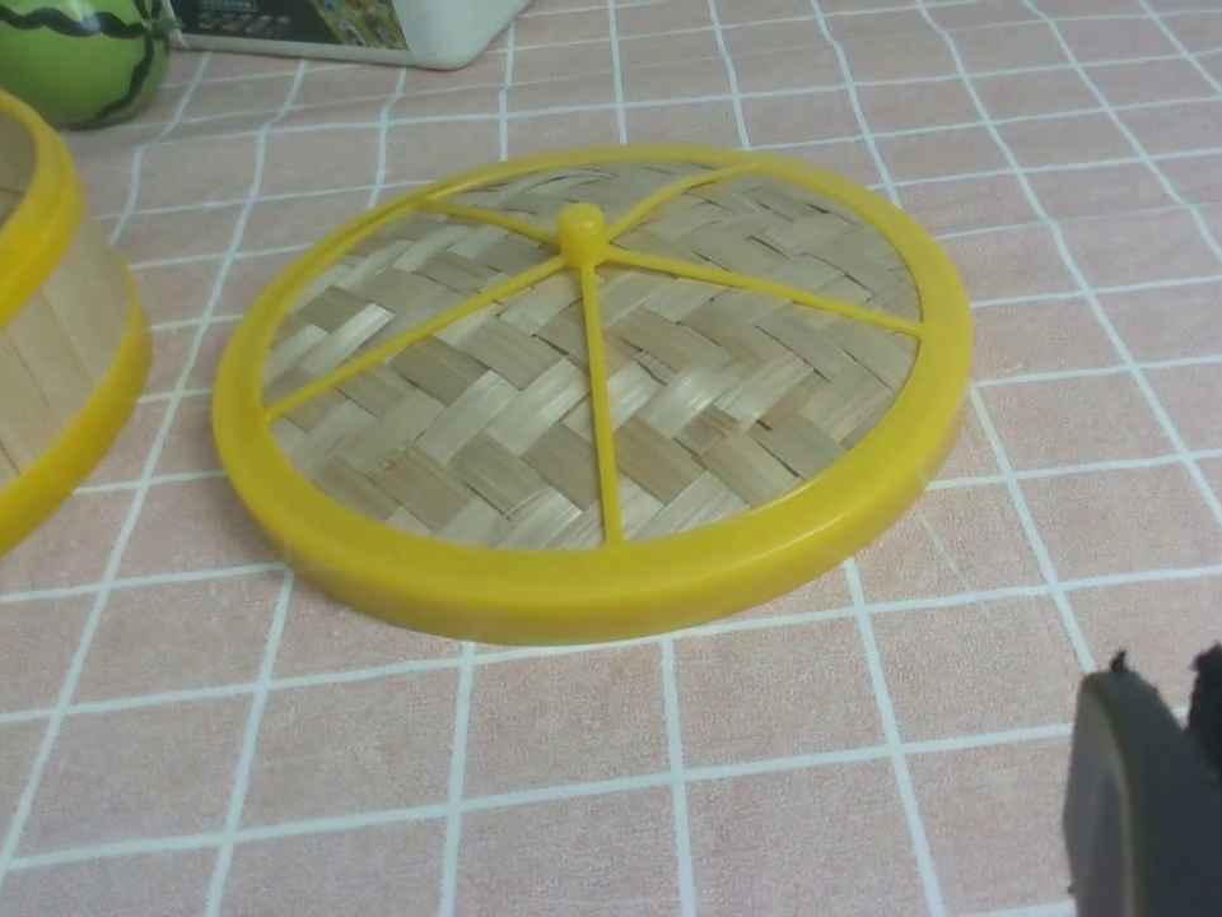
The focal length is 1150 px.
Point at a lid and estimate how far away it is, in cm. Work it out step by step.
Location: (569, 373)
Opposite edges: (218, 436), (967, 353)
Apparent size = √((967 - 218)² + (436 - 353)²) = 754 px
Physical size ≈ 21.4 cm
Distance from the camera = focal length × physical size / apparent size = 1150 × 21.4 / 754 = 32.6 cm
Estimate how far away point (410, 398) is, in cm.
32.7
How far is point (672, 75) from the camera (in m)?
0.524
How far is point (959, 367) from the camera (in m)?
0.327
